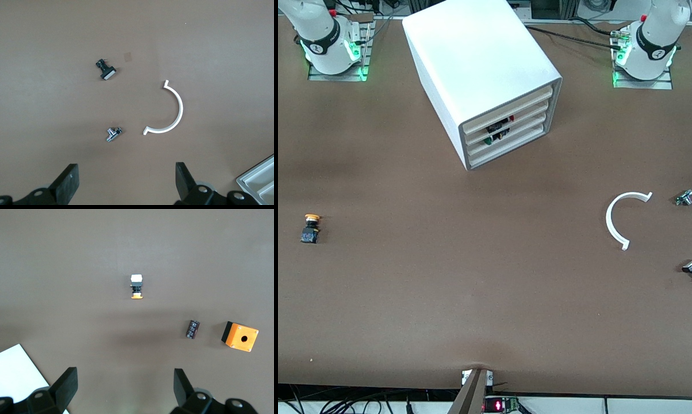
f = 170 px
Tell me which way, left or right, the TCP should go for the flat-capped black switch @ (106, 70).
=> left
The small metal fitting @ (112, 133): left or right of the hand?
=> left
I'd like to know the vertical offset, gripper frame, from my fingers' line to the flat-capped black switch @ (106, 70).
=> 14 cm up
